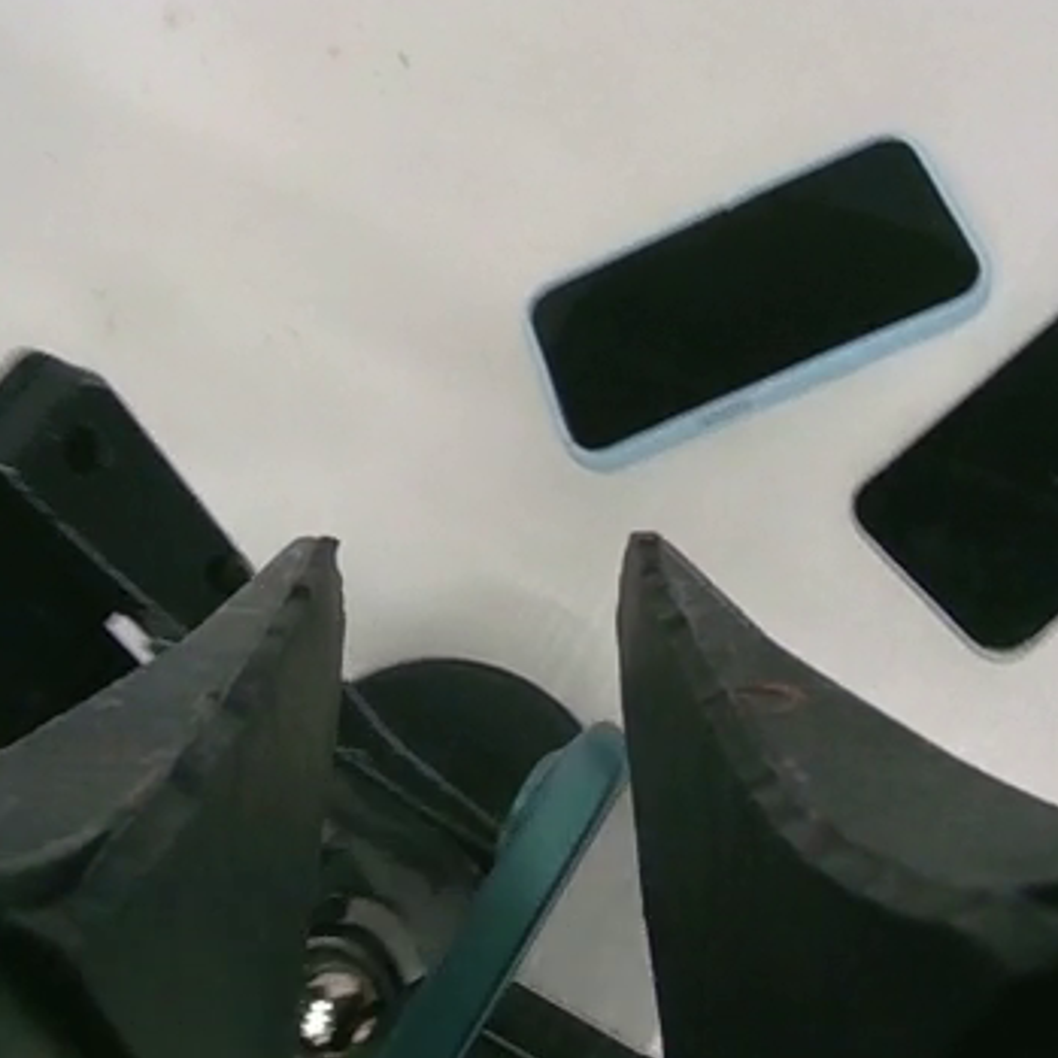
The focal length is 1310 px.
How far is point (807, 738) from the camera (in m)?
0.089
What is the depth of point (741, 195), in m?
0.480
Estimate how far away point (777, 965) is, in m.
0.069
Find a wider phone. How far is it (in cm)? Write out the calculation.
Position in the image: (810, 274)
Opposite edges: (550, 390), (956, 213)
Size in pixels = √((956 - 550)² + (390 - 213)²) = 443 px
Actual size ≈ 15.1 cm
Distance = focal length · actual size / size in pixels = 1310 · 15.1 / 443 = 44.7 cm
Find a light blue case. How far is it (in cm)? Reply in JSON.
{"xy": [874, 347], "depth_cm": 43.5}
